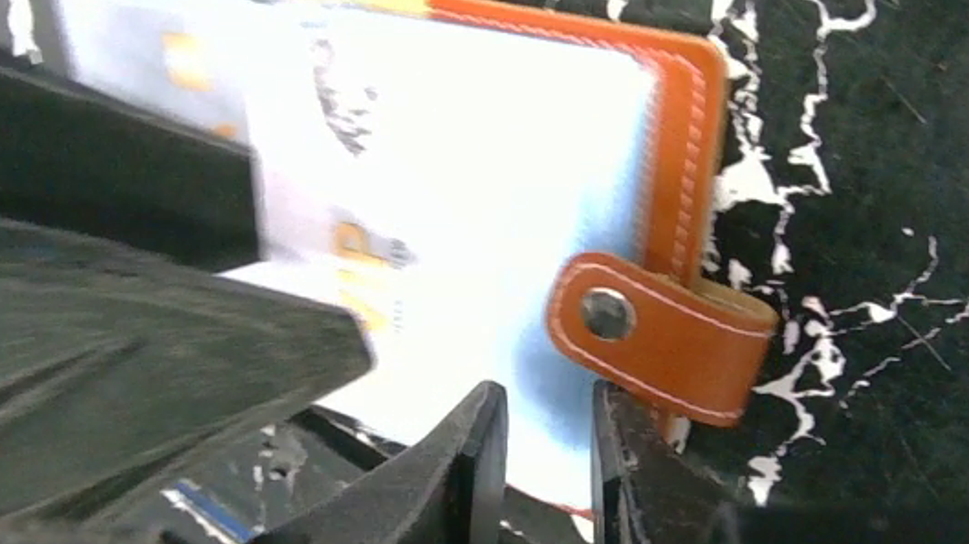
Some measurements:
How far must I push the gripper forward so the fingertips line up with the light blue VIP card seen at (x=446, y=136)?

The light blue VIP card seen at (x=446, y=136): 3.4 cm.

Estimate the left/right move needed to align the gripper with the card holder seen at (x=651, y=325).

Something like 1.9 cm right.

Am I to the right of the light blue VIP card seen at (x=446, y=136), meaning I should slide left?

Yes

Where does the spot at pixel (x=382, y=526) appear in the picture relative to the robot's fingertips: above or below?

In the picture, the spot at pixel (x=382, y=526) is below the robot's fingertips.

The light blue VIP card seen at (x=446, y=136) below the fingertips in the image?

No.

